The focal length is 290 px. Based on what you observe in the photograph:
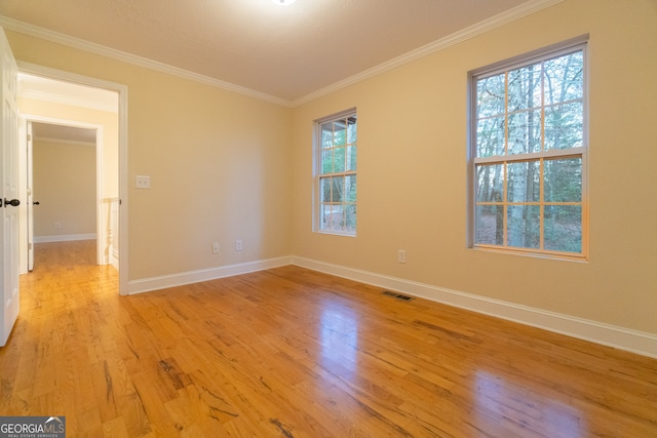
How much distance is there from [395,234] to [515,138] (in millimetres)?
1333

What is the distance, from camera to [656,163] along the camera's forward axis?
5.61 feet

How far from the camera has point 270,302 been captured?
8.87ft

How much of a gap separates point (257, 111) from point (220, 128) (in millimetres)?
610

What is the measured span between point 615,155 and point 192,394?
2.80m

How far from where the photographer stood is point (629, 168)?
5.90 ft

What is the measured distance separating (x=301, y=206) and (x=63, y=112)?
3505mm

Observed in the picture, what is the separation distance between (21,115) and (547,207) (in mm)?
5807

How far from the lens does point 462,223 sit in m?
2.53

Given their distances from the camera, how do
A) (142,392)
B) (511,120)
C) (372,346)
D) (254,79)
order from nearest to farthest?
(142,392) < (372,346) < (511,120) < (254,79)

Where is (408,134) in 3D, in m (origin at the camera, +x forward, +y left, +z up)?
(2.89, -0.79, 0.84)

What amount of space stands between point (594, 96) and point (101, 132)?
5616 mm

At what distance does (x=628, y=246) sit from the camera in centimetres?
181

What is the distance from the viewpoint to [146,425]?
3.89 feet

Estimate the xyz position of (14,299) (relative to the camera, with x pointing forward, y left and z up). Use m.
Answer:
(2.20, 2.37, -0.60)

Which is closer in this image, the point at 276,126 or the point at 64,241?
the point at 276,126

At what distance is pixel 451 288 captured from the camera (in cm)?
262

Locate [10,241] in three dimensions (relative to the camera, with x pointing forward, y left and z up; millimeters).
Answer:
(2061, 2251, -160)

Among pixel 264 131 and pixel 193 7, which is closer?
pixel 193 7

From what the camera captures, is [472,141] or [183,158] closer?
[472,141]

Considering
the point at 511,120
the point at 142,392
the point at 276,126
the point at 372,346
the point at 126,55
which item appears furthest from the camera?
the point at 276,126

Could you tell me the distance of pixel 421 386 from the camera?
146 centimetres

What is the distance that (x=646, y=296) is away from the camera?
69.1 inches
